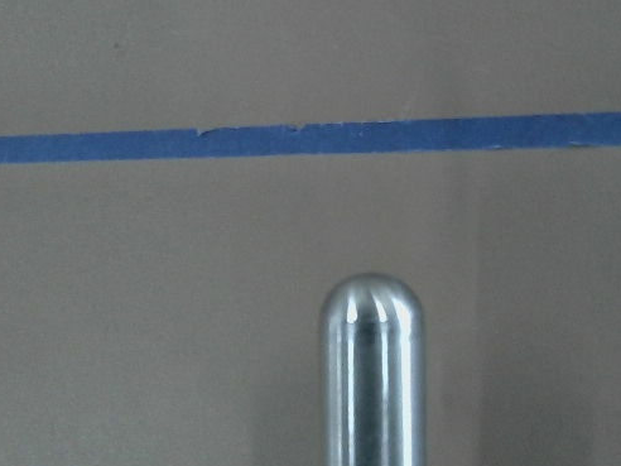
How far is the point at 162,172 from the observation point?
20.3 centimetres

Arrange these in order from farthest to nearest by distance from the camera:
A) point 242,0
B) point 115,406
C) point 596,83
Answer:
point 115,406 → point 242,0 → point 596,83

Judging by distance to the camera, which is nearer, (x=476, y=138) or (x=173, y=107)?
(x=476, y=138)

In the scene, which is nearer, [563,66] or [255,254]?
[563,66]

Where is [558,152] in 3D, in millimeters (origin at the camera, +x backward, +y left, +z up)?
(-173, -74, 24)

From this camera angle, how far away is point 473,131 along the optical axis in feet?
0.584

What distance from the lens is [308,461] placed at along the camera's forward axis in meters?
0.198

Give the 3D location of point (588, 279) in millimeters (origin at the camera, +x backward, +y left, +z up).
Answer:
(-174, -84, -14)

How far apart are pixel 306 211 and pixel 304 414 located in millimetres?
68

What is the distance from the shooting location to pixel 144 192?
20.5 centimetres

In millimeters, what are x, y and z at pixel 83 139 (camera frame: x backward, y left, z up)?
(-209, 79, 33)

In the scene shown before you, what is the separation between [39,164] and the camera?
0.214 meters

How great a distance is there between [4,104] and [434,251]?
0.162 meters

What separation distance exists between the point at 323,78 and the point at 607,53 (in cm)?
8.5

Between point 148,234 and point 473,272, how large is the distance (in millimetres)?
111

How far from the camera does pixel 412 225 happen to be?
18.5 centimetres

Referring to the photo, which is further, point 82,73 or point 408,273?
point 82,73

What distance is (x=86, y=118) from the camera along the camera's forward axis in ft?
0.683

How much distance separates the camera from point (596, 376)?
175mm

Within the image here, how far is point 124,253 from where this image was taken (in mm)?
209

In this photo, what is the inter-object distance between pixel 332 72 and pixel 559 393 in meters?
0.122

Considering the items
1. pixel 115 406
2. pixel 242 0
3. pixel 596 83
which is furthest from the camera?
pixel 115 406

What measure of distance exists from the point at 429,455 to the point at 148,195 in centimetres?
12.8
